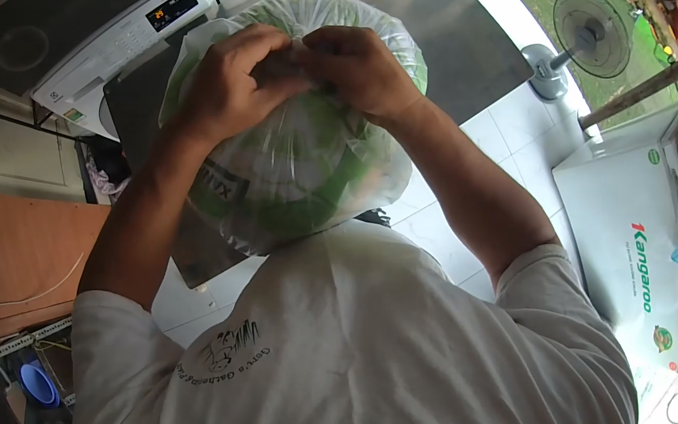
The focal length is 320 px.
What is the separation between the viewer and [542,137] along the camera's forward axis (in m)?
1.49

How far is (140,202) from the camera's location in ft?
0.91

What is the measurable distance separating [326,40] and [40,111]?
4.444ft

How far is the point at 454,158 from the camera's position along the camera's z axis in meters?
0.29

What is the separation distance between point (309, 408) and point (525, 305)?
0.21 m

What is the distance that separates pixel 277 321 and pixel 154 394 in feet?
0.40

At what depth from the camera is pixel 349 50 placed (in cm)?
26.8

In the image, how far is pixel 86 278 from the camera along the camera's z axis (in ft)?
0.87

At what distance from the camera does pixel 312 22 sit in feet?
1.09

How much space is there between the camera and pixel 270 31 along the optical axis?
270 mm

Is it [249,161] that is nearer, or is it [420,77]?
[249,161]

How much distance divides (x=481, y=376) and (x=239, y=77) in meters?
0.30

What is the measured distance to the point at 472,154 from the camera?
11.54 inches

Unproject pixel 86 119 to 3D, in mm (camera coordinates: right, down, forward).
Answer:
(-773, -278, 736)

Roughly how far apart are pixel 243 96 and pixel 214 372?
0.765ft

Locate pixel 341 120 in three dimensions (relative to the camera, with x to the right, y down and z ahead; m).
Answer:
(0.004, -0.094, 0.325)

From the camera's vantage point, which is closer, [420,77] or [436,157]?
[436,157]

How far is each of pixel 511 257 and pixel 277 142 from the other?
280 millimetres

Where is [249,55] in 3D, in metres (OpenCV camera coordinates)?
(-0.077, -0.139, 0.253)

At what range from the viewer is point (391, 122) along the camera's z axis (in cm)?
29.1
